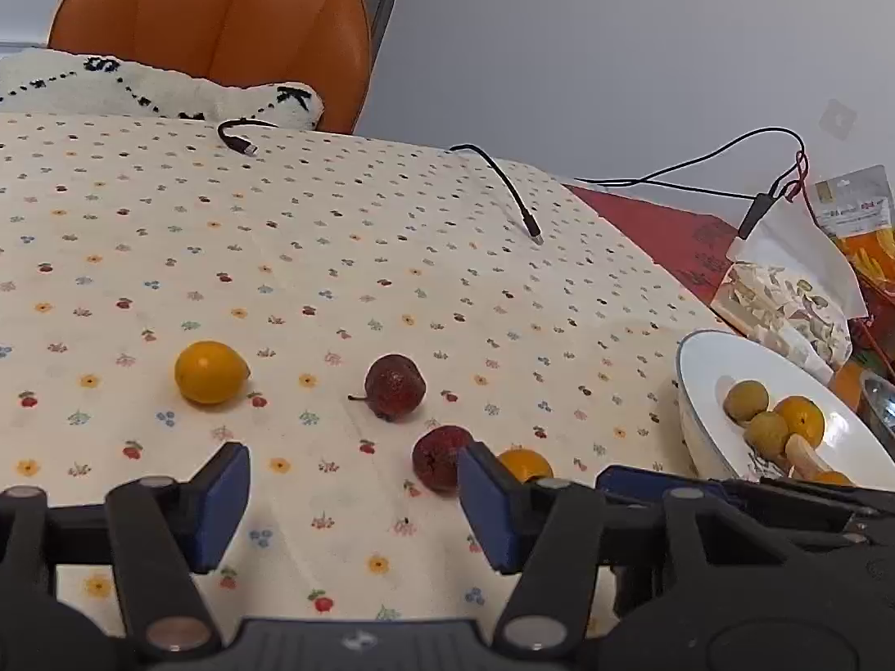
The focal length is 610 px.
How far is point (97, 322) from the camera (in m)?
0.239
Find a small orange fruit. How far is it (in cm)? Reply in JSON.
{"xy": [803, 420], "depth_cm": 28.6}
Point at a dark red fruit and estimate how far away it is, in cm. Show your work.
Pixel: (394, 383)
Edge pixels: (375, 414), (411, 361)
Apparent size = √((411 - 375)² + (414 - 361)²) = 64 px
True size ≈ 2.6 cm
Depth = focal length · true size / apparent size = 610 · 2.6 / 64 = 24.8 cm
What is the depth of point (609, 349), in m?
0.355
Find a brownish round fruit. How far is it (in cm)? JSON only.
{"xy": [748, 398], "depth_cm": 30.5}
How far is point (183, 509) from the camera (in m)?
0.101
